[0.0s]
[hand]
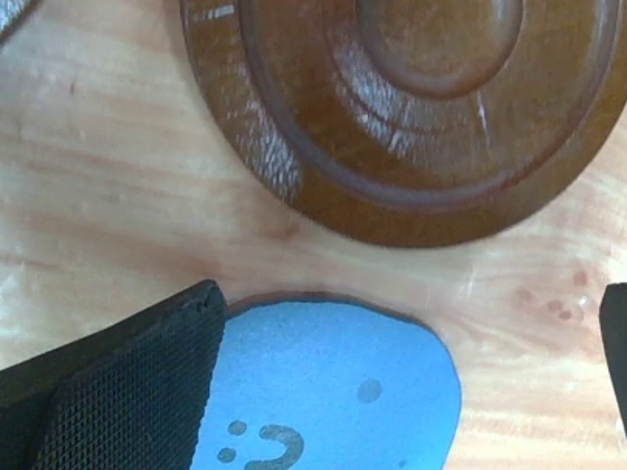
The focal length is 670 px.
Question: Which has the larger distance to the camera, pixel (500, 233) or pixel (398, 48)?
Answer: pixel (500, 233)

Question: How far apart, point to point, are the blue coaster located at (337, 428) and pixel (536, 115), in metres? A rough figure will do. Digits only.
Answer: 0.09

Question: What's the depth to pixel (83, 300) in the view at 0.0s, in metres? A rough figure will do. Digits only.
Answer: 0.15

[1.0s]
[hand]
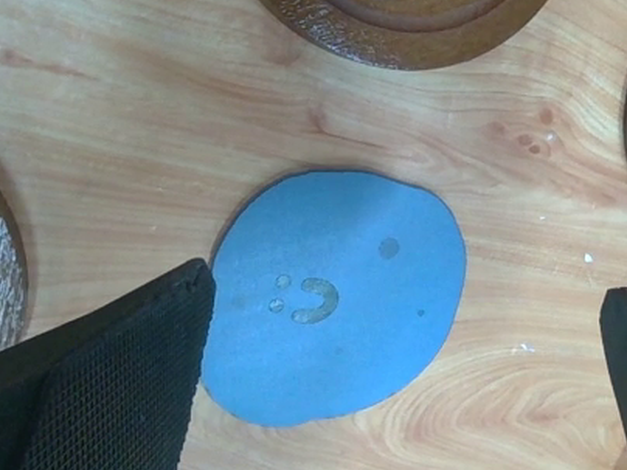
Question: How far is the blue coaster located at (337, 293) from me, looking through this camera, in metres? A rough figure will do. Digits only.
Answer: 0.21

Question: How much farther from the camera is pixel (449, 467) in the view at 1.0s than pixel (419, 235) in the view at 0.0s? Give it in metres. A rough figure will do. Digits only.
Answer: 0.09

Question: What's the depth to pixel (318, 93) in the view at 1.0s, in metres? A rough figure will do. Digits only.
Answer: 0.19

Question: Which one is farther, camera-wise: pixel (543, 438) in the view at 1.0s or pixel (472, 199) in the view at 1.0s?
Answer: pixel (543, 438) in the view at 1.0s

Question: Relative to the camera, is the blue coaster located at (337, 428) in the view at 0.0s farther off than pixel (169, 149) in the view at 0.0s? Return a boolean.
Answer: True

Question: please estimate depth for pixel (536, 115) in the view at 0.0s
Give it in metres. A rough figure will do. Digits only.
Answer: 0.16

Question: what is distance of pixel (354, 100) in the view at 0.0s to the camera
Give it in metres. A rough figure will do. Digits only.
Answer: 0.14

